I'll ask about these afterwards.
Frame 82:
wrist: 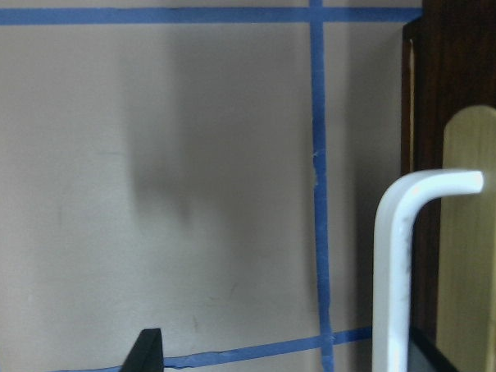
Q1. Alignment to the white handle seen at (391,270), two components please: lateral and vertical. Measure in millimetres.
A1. right: 45mm, up: 30mm

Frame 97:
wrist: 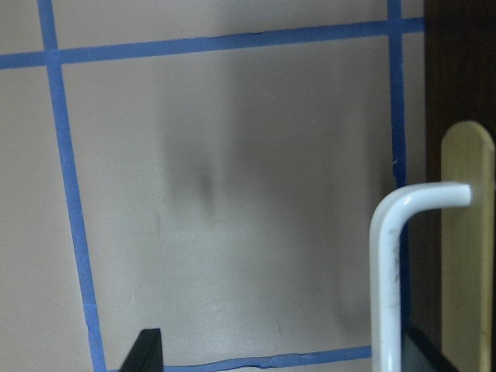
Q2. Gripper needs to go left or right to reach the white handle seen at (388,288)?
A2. right

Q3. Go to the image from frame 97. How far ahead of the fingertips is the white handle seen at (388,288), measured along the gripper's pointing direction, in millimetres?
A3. approx. 14mm

